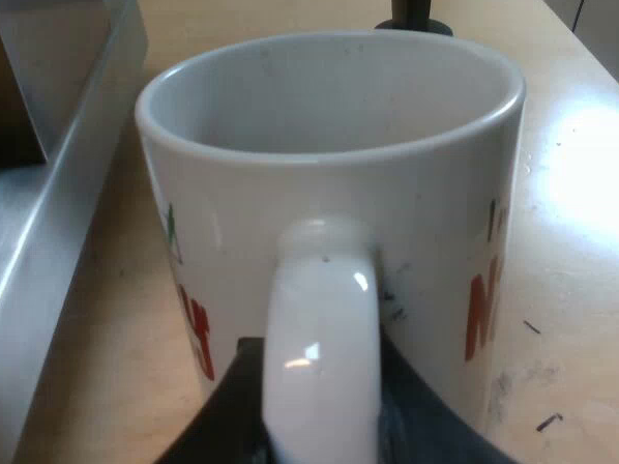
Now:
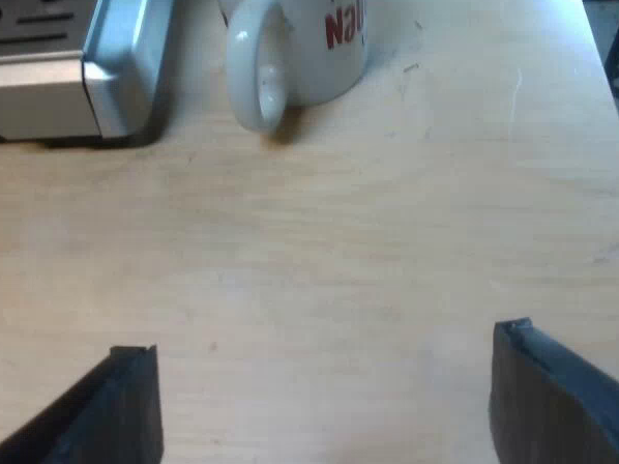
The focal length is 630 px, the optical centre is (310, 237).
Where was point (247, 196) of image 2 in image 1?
out of view
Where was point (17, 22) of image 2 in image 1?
out of view
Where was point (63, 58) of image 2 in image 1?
out of view
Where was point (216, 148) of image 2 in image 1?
out of view
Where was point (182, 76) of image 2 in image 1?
[79, 438]
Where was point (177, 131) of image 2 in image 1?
out of view
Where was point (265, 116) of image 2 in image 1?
out of view
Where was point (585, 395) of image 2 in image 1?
on the gripper
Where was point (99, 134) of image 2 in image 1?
out of view
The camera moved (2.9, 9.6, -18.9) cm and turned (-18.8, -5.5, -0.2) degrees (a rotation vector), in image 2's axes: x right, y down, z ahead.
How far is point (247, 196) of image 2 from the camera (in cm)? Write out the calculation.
In image 1: out of view, so can't triangulate
Depth by eye ≈ 34.5 cm
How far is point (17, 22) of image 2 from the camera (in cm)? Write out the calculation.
In image 1: out of view, so can't triangulate
Depth by eye ≈ 35.7 cm
